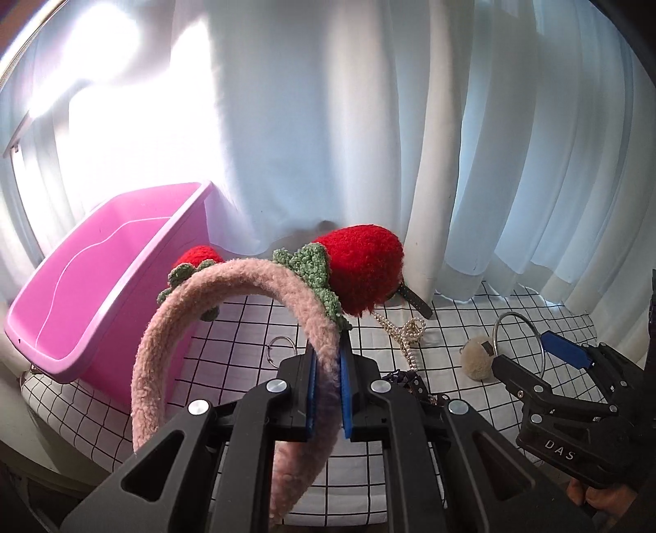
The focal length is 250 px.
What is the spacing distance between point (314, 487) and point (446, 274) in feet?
1.242

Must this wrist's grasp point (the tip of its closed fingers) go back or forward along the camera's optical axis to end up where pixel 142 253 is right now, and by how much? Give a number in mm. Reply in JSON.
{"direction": "forward", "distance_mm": 67}

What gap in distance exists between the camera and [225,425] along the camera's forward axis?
0.063 m

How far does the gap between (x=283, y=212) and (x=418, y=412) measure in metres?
0.387

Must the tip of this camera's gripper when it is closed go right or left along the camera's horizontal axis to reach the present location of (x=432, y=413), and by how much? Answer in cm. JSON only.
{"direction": "right", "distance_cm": 3.5}

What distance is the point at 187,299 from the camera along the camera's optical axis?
0.383 feet

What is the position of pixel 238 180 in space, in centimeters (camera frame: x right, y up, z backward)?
(-12.3, 12.9, -31.4)

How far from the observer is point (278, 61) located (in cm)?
25.2

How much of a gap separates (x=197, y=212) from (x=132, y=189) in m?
0.195

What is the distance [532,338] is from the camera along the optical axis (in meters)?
0.345

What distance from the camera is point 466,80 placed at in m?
0.188

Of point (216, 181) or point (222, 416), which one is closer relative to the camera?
point (222, 416)

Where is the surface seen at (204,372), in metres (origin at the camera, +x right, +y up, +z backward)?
(-0.168, -0.135, -0.297)

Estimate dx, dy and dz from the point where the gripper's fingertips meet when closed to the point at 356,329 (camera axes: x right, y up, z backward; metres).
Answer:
(0.043, -0.047, -0.239)

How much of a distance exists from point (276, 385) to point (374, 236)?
0.309ft

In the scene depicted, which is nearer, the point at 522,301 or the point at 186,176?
the point at 186,176

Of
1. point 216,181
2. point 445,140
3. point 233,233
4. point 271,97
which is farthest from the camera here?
point 233,233

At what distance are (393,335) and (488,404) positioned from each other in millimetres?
183

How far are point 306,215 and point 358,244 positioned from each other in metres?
0.311

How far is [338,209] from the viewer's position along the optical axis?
0.417 meters

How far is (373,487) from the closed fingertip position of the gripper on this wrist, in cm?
21.5

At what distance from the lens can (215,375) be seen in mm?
296

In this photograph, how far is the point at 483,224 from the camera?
1.074 ft

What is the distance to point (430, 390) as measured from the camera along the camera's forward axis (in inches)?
11.45

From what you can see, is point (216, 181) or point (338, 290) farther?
point (216, 181)

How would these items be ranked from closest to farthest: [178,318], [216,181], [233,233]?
[178,318]
[216,181]
[233,233]

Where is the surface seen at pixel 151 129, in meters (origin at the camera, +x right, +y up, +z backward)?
(-0.309, 0.253, -0.305)
